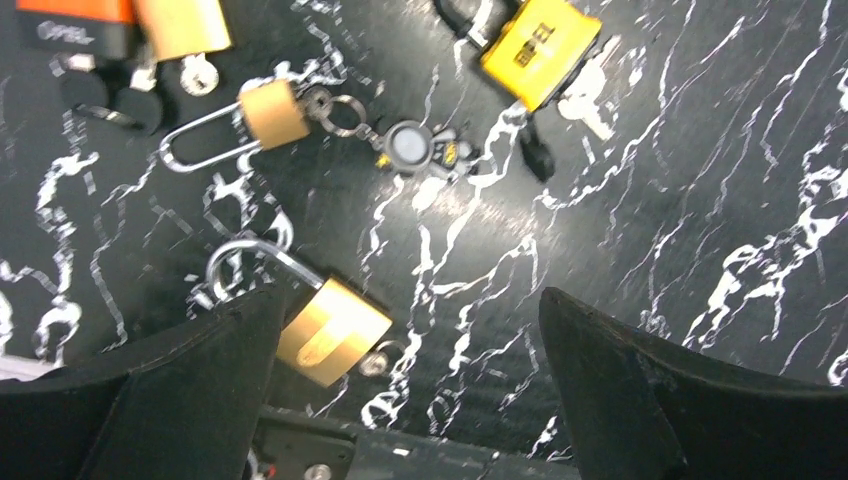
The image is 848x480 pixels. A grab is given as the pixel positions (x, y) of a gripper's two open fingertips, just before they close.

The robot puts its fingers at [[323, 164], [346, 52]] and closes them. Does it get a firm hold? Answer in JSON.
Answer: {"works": true}

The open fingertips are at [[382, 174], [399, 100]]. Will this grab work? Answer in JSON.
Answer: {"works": true}

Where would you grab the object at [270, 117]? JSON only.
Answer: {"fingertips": [[358, 173], [369, 102]]}

